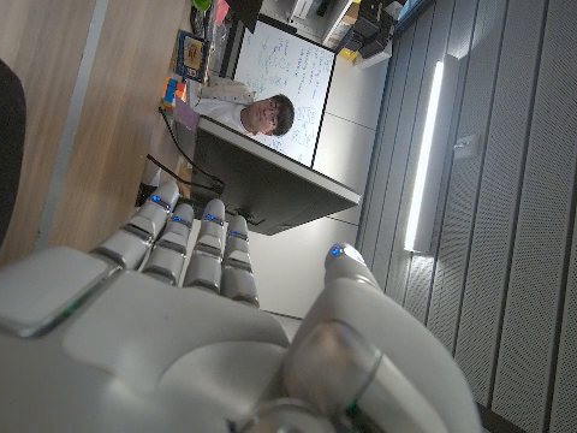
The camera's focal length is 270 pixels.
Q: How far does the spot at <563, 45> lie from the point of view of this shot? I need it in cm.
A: Approximately 148.1 cm.
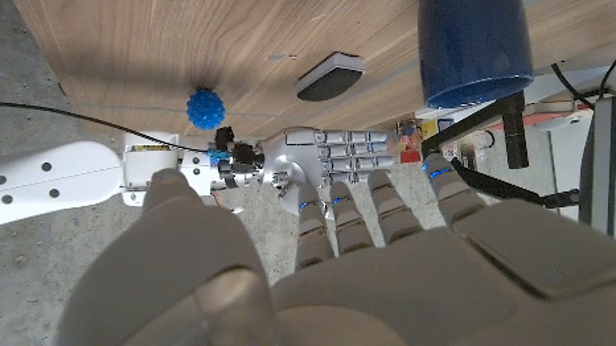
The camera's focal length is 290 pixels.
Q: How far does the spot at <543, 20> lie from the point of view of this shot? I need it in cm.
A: Approximately 37.7 cm.
